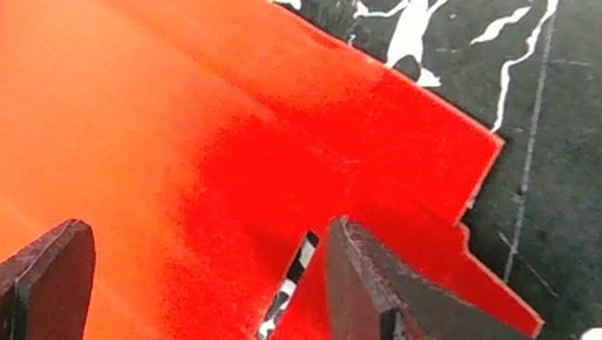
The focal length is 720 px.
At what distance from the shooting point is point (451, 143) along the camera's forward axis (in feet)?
0.508

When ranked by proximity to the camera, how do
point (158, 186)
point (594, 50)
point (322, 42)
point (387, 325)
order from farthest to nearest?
point (158, 186) > point (322, 42) > point (594, 50) > point (387, 325)

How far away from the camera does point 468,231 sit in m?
0.157

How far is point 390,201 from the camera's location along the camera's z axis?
0.162 metres

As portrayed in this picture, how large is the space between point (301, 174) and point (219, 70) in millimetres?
33

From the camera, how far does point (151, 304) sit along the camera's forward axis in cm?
19.6

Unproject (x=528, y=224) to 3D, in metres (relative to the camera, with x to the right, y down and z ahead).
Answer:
(0.046, 0.011, 0.151)

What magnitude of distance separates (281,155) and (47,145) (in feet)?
0.246

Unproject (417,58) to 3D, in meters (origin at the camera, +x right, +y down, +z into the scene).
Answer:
(0.025, -0.024, 0.157)

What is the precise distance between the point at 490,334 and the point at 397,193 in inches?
2.96

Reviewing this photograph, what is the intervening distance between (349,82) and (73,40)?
0.267ft

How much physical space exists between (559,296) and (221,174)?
82 millimetres

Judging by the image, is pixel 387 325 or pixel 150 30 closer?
pixel 387 325

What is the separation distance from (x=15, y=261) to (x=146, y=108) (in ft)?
0.266

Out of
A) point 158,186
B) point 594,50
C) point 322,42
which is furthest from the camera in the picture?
point 158,186

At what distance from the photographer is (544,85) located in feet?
0.479

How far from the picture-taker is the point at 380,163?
0.532ft

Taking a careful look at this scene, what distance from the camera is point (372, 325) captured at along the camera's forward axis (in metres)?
0.100

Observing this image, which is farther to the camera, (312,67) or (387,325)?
(312,67)

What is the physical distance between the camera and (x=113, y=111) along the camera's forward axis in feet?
0.630

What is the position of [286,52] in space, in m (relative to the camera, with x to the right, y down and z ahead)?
(-0.004, -0.028, 0.169)

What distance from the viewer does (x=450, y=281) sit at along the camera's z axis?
0.518 ft

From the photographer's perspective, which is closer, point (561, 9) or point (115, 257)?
point (561, 9)
